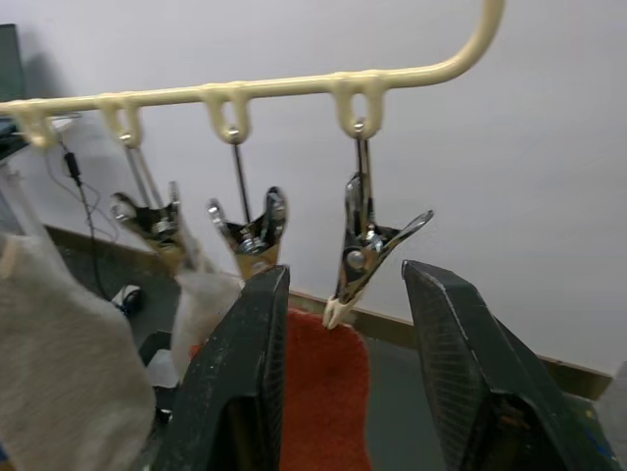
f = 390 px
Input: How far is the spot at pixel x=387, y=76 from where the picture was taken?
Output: 4.9in
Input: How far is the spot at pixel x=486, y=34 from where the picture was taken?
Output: 4.7in
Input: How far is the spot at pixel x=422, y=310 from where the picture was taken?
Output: 3.6in
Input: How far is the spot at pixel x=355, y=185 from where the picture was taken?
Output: 5.8in
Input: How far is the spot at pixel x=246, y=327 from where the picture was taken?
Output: 2.8in
